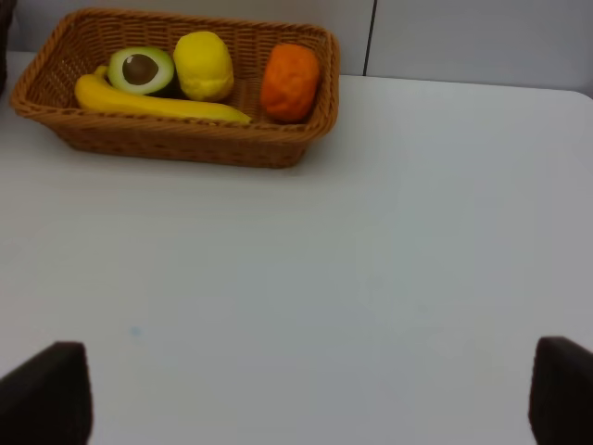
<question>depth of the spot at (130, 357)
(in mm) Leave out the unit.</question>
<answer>412</answer>
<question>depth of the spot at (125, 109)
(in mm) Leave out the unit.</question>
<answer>531</answer>
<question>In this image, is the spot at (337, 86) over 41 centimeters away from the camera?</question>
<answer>Yes.</answer>
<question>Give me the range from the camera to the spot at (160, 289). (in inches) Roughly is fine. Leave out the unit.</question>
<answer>18</answer>
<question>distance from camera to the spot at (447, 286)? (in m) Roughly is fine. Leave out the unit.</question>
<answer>0.47</answer>
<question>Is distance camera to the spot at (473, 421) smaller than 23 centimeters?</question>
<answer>No.</answer>
